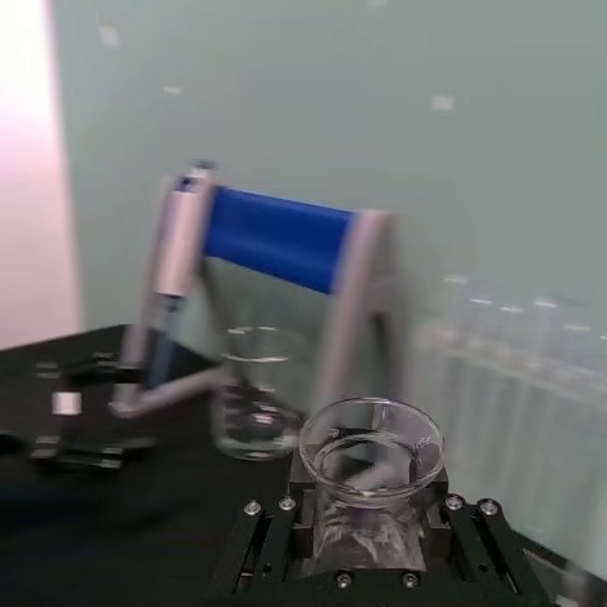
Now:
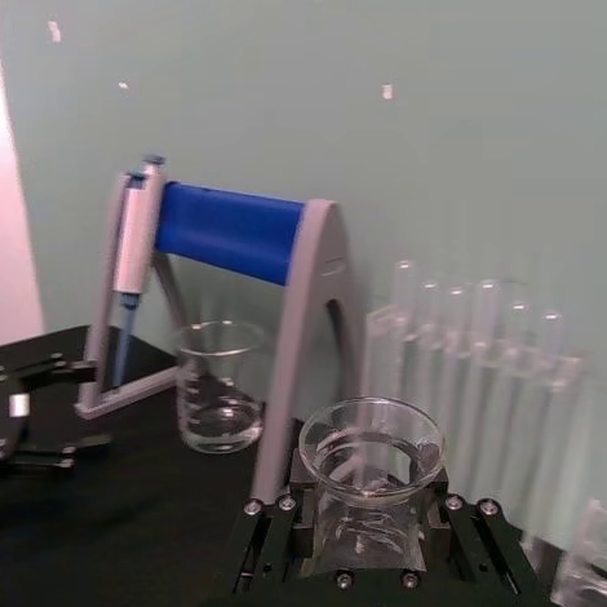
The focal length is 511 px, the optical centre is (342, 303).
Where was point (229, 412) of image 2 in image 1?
[265, 419]
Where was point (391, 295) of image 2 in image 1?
[437, 308]
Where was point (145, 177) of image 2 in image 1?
[196, 181]
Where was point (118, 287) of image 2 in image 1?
[160, 289]
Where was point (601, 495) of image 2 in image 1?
out of view
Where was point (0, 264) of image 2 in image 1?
[44, 261]
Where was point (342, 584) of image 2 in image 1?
on the gripper
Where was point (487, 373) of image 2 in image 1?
[538, 394]
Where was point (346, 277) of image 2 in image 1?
[395, 289]
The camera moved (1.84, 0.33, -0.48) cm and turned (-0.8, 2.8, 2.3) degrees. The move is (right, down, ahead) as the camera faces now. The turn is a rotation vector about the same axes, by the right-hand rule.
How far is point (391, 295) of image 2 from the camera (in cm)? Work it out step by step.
Match in image 1: (437, 308)
Lens distortion: small
Without the rotation = (437, 308) rotated by (0.8, -2.8, -2.3) degrees = (411, 298)
Shift in x = 411 - 391 = 20 px
Pixels from centre = 411 - 342 = 69 px
Depth = (focal length · move right - pixels from centre · move ahead) / shift = (511 · 1.84 - 69 · (-0.48)) / 20 = (940.24 - (-33.12)) / 20 = 973.36 / 20 = 48.7 cm
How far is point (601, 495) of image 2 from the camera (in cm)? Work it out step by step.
Match in image 1: out of view, so can't triangulate
Depth ≈ 39.8 cm
